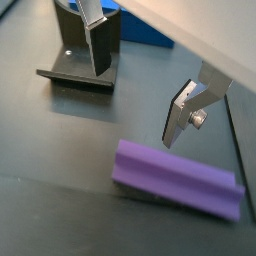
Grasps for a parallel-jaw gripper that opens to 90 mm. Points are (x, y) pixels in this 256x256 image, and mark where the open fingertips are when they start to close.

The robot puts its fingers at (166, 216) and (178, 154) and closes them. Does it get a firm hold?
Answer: Yes

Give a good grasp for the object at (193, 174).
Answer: [[168, 216], [172, 153]]

